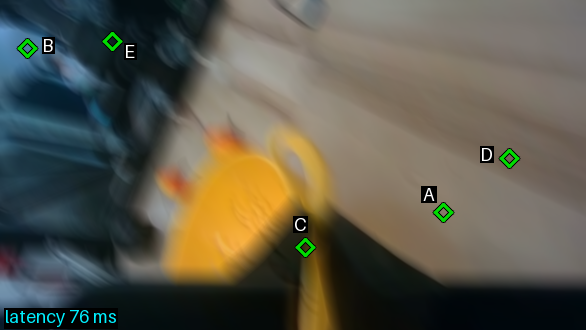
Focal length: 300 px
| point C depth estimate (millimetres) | 74 |
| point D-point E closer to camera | point D |
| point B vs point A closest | point A |
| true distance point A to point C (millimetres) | 107 |
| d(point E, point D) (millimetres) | 507 |
